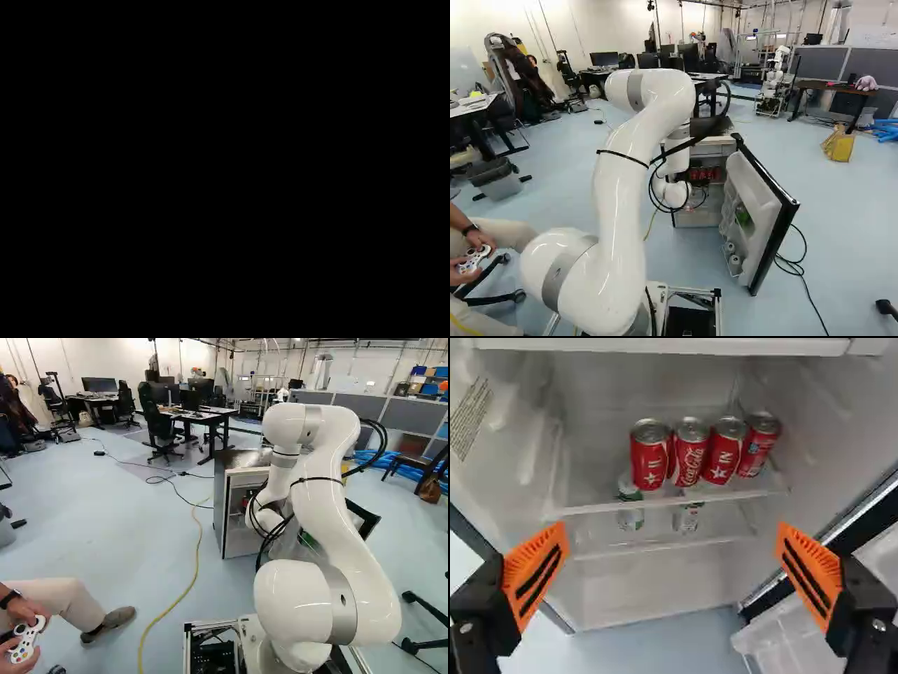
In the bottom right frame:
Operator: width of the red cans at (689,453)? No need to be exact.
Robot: ~4 centimeters.
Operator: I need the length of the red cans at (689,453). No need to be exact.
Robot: ~11 centimeters.
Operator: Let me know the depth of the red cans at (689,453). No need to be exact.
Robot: ~37 centimeters.
